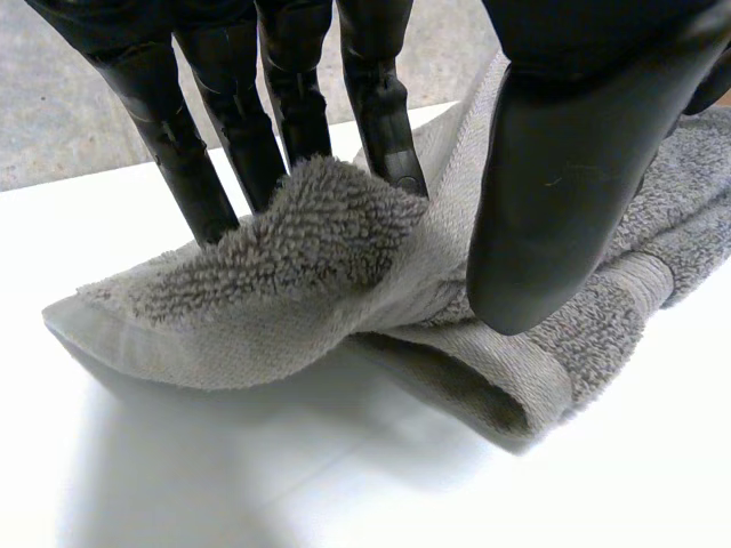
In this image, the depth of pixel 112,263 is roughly 33.1 cm.
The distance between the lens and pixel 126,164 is 55.0 cm.
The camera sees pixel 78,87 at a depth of 49.6 cm.
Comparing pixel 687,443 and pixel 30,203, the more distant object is pixel 30,203.
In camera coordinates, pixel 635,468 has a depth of 19.3 cm.
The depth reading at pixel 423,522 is 17.3 cm.
